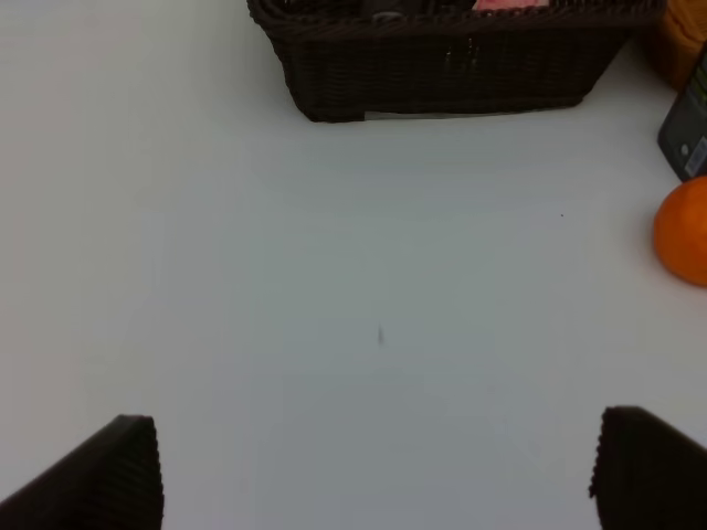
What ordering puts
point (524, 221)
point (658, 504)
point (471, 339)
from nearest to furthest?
point (658, 504)
point (471, 339)
point (524, 221)

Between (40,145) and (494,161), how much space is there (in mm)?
346

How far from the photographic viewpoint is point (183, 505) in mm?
364

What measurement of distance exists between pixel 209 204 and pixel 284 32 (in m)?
0.13

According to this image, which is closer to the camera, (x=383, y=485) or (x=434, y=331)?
(x=383, y=485)

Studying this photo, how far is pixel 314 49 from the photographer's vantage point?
469mm

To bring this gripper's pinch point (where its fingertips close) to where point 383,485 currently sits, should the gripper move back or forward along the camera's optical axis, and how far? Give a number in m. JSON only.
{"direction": "forward", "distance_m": 0.250}

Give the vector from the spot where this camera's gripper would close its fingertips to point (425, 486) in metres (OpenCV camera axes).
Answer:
(0.034, 0.091, 0.251)

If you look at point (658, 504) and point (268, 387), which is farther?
point (268, 387)

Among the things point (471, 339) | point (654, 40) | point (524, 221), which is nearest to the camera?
point (471, 339)

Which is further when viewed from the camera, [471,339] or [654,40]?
[654,40]

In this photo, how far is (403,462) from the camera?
382 millimetres

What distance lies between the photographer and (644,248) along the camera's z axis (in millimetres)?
480

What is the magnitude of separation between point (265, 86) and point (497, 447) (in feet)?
1.14

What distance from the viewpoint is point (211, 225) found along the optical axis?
1.558 feet

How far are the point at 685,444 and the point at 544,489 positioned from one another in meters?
0.29

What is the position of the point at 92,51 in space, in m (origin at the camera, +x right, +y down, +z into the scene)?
(-0.227, -0.186, 0.576)

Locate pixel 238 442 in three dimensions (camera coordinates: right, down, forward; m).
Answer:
(-0.069, 0.099, 0.385)

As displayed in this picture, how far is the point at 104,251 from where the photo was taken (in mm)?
458

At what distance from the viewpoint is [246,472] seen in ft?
1.23

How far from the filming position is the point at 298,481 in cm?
37.4

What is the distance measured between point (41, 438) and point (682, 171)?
0.47 meters

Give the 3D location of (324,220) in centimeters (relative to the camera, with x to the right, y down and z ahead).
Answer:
(-2.5, -3.5, 48.2)

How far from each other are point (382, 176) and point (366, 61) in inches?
3.30

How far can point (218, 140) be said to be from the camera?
20.57 inches

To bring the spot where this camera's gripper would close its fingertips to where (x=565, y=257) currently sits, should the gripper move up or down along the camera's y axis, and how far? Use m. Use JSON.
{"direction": "up", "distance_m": 0.038}

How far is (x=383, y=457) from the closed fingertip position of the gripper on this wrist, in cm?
27.1
